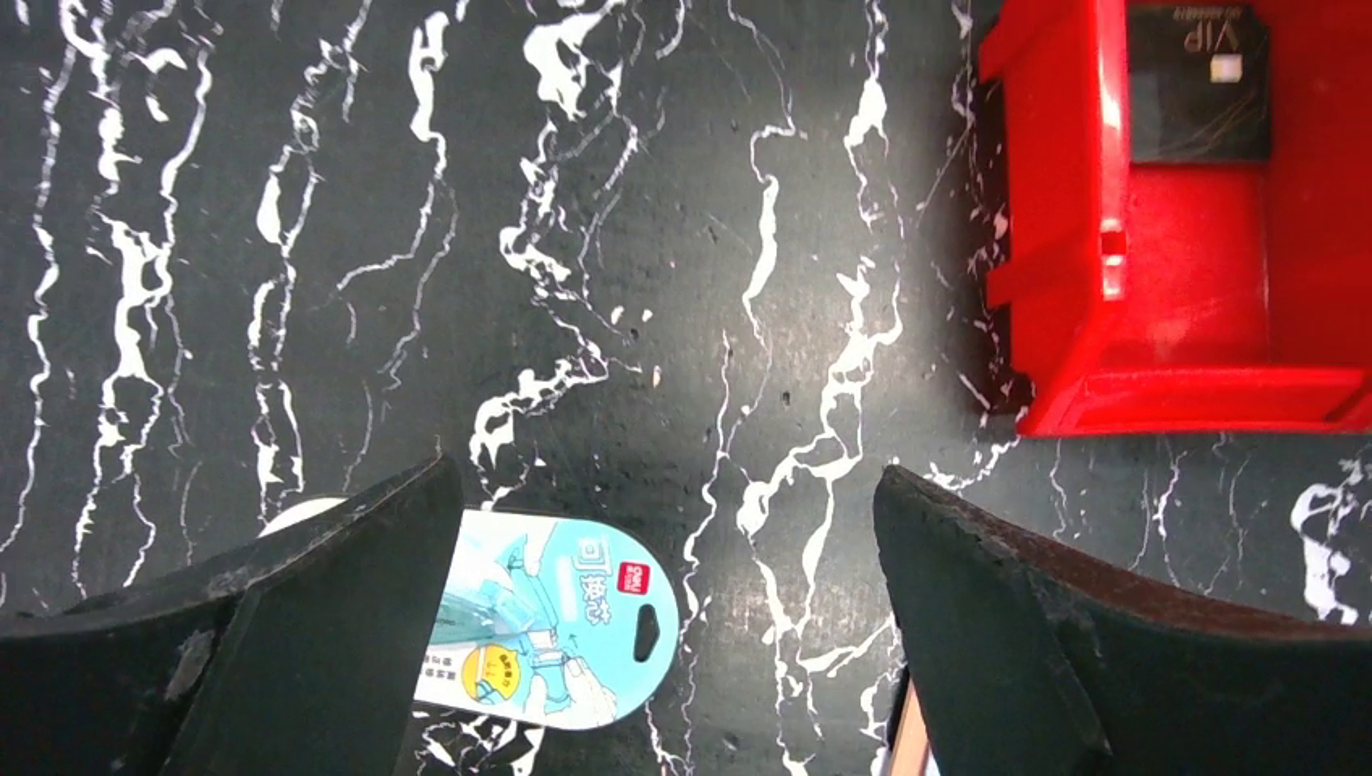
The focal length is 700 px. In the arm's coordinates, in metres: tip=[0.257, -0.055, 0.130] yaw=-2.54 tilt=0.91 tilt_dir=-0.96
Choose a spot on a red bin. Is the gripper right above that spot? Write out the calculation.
Red bin: pixel (1183, 278)
Going straight down, the gripper lands at: (671, 450)
Offset right in the image ~ 0.198 m
Offset up in the image ~ 0.066 m
Image right, in the arm's axes = (cos(yaw), sin(yaw)) = (cos(-2.54), sin(-2.54)) = (-0.824, -0.566)
Image up, in the arm's axes = (-sin(yaw), cos(yaw)) = (0.566, -0.824)
Move = offset right * image right + offset up * image up = 0.198 * (-0.824, -0.566) + 0.066 * (0.566, -0.824) = (-0.126, -0.166) m
Target = tip + move = (0.257, -0.055) + (-0.126, -0.166) = (0.131, -0.221) m
Distance to move = sqrt((-0.126)**2 + (-0.166)**2) = 0.208 m
Lined up (within 0.02 m)? 0.208 >= 0.02, so no
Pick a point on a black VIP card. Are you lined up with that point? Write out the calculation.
Black VIP card: pixel (1198, 44)
Going straight down, the gripper lands at: (671, 450)
Offset right in the image ~ 0.201 m
Offset up in the image ~ 0.155 m
Image right, in the arm's axes = (cos(yaw), sin(yaw)) = (cos(-2.54), sin(-2.54)) = (-0.824, -0.566)
Image up, in the arm's axes = (-sin(yaw), cos(yaw)) = (0.566, -0.824)
Move = offset right * image right + offset up * image up = 0.201 * (-0.824, -0.566) + 0.155 * (0.566, -0.824) = (-0.078, -0.241) m
Target = tip + move = (0.257, -0.055) + (-0.078, -0.241) = (0.179, -0.296) m
Distance to move = sqrt((-0.078)**2 + (-0.241)**2) = 0.253 m
Lined up (within 0.02 m)? 0.253 >= 0.02, so no
